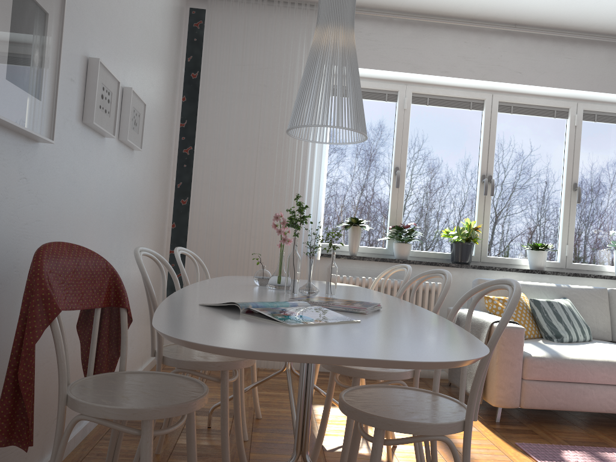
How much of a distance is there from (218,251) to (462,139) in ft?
7.52

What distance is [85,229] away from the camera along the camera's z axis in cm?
234

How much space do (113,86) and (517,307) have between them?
2.91m

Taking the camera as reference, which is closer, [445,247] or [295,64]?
[295,64]

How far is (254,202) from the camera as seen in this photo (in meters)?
4.16

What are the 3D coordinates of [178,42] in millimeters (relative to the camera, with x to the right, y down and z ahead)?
(-975, -1488, 4010)

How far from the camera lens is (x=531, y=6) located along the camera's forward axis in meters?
4.00

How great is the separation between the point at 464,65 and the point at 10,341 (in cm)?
387

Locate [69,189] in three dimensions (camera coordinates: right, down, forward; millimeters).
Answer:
(-948, -203, 2119)

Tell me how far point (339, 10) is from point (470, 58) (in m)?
2.87

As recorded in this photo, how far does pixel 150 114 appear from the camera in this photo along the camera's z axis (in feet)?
10.9

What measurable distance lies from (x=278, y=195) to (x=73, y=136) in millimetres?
2178

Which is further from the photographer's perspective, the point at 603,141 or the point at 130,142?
the point at 603,141

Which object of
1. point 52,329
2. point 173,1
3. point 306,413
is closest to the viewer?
point 52,329

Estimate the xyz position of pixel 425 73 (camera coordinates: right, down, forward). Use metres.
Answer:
(0.95, -1.36, 4.33)

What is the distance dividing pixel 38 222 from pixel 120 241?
1023 mm

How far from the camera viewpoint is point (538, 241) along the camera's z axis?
15.2ft

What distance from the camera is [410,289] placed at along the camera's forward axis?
4.13 m

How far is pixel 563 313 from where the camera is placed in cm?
371

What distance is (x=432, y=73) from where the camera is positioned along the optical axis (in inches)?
171

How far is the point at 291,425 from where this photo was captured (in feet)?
9.53

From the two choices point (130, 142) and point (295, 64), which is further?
point (295, 64)

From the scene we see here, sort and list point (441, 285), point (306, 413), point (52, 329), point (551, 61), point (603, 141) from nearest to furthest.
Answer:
point (52, 329) → point (306, 413) → point (441, 285) → point (551, 61) → point (603, 141)
